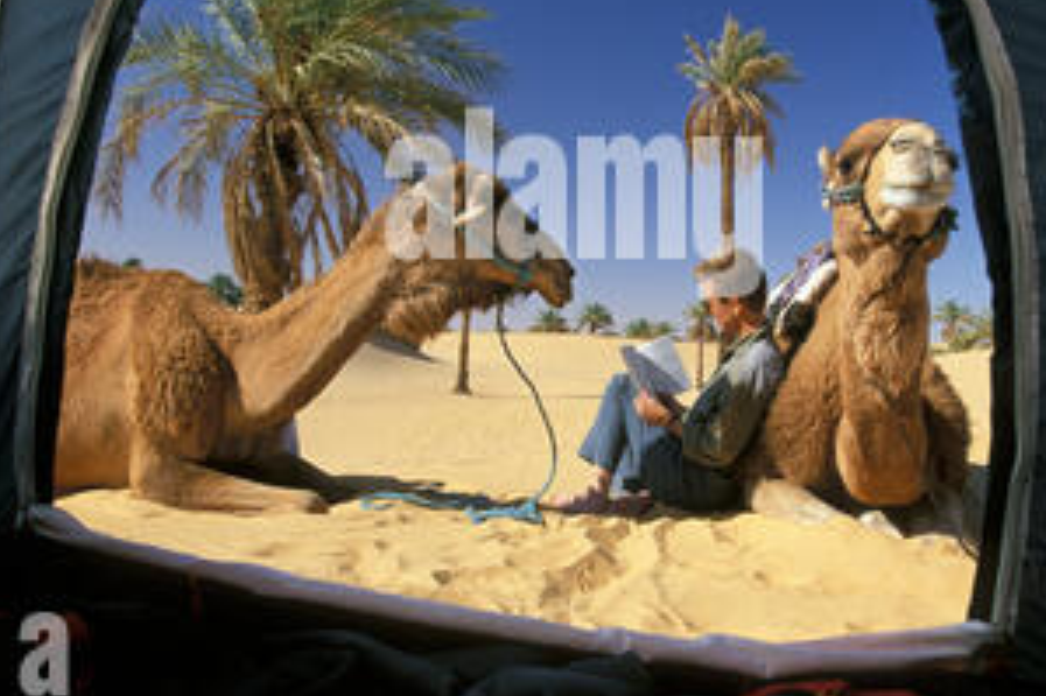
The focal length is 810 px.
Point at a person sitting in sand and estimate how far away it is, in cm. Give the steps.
Position in the image: (690, 435)
Edges: (617, 512), (764, 274)
Size in pixels = √((764 - 617)² + (512 - 274)²) = 280 px
Physical size ≈ 91.0 cm
Depth = focal length × physical size / size in pixels = 810 × 91.0 / 280 = 263.2 cm
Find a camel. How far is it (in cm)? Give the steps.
Position in the image: (267, 365)
Edges: (57, 456), (533, 222)
Size in pixels = √((533 - 57)² + (456 - 222)²) = 530 px
Physical size ≈ 186.0 cm
Depth = focal length × physical size / size in pixels = 810 × 186.0 / 530 = 284.3 cm
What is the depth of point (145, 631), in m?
1.560
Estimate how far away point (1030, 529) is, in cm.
151.6
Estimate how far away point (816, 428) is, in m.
2.399
